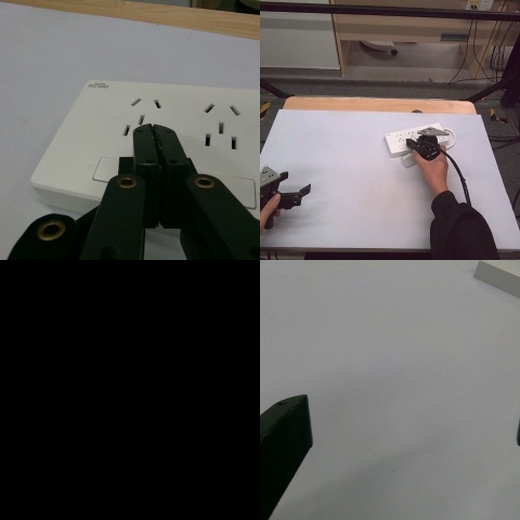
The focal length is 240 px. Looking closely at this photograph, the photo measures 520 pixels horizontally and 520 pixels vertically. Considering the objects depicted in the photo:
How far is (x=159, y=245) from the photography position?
0.092 metres

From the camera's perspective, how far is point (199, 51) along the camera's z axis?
0.711ft

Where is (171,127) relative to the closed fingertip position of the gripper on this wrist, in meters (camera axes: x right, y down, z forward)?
(0.013, -0.008, 0.018)

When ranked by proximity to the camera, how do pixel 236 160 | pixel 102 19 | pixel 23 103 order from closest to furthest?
pixel 236 160 < pixel 23 103 < pixel 102 19

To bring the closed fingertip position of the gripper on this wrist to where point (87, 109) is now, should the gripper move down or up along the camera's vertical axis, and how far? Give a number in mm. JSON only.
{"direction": "up", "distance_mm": 19}

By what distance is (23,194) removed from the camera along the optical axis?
0.473 feet

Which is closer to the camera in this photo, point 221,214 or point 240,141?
point 221,214

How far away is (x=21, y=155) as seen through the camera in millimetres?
165

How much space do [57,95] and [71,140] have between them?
8.2 cm

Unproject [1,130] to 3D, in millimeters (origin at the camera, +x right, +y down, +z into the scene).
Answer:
(-101, 0, 185)

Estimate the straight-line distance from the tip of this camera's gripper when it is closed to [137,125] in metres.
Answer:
0.023

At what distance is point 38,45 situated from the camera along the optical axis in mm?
271

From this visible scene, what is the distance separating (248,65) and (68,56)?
0.561ft

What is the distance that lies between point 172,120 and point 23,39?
24.3cm

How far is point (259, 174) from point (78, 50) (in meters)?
0.211

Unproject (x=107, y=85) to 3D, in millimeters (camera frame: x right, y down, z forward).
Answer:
(-15, -31, 163)

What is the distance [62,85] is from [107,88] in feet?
0.233

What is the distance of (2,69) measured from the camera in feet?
0.811

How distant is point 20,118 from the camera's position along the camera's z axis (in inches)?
7.52

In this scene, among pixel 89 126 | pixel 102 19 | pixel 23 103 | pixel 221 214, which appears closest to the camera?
pixel 221 214

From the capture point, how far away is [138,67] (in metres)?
0.214

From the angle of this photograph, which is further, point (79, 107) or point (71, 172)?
point (79, 107)

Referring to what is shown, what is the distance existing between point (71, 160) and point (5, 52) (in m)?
0.213

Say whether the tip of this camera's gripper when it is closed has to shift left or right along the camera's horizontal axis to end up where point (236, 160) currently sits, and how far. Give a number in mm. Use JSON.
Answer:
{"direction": "right", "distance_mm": 41}

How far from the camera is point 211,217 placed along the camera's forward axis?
2.17 inches

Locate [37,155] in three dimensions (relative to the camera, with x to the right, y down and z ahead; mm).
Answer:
(-64, 18, 163)

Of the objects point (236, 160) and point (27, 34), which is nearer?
point (236, 160)
